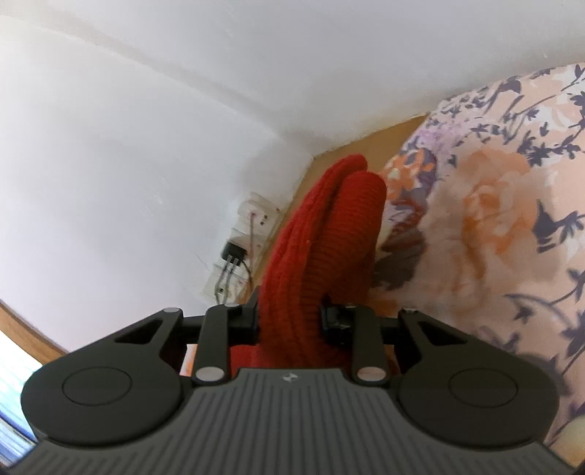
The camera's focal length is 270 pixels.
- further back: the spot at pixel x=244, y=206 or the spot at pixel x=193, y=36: The spot at pixel x=244, y=206.
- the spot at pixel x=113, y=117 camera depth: 49.6 cm.
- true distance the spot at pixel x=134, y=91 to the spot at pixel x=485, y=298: 70.9 cm.
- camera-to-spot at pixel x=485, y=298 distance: 12.8 cm.
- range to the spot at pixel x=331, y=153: 55.0 cm.
